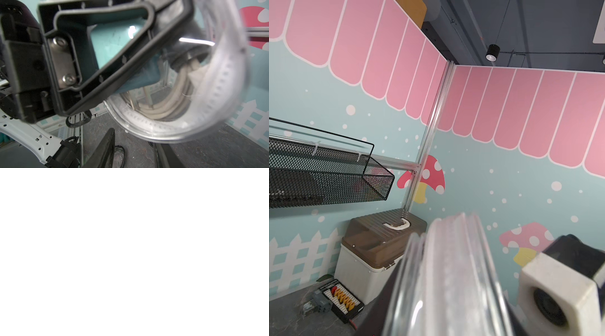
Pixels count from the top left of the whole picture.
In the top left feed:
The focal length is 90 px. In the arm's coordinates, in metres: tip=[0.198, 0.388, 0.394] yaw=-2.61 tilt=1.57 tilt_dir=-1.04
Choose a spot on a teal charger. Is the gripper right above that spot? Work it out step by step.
Teal charger: pixel (110, 43)
Where the gripper would land: (132, 134)
Offset right in the picture ≈ -0.008 m
Offset up in the picture ≈ -0.005 m (measured parallel to the ground, though from here the point appears above the landing spot)
Picture right, in the arm's axes = (cos(yaw), sin(yaw)) = (cos(-2.61), sin(-2.61)) = (-0.862, -0.507)
Picture up, in the arm's axes = (-sin(yaw), cos(yaw)) = (0.507, -0.862)
Move = offset right × picture right + offset up × picture up = -0.008 × (-0.862, -0.507) + (-0.005) × (0.507, -0.862) = (0.004, 0.008) m
New position = tip + move = (0.198, 0.388) + (0.004, 0.008) = (0.202, 0.396) m
Distance to move = √(0.004² + 0.008²) = 0.009 m
Lined up (within 0.02 m)? 0.009 < 0.02, so yes
